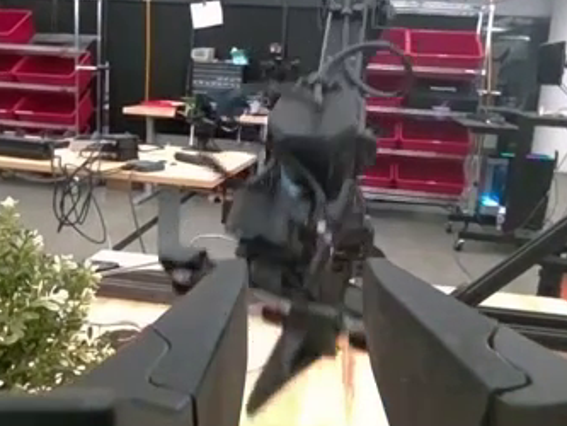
Taking depth into account, the surface at <53, 367> and the surface at <521, 193> are 4.35 metres apart.
Looking through the camera, the surface at <557, 278> is about 2.66 metres away.
The surface at <521, 193> is at a depth of 4.23 metres.
Looking through the camera, the surface at <104, 375> is about 0.06 metres away.
In camera coordinates, the surface at <154, 79> has a depth of 5.02 metres.
The surface at <193, 174> is at a depth of 2.16 metres.
Measured from the camera, the surface at <53, 367> is 0.34 metres away.
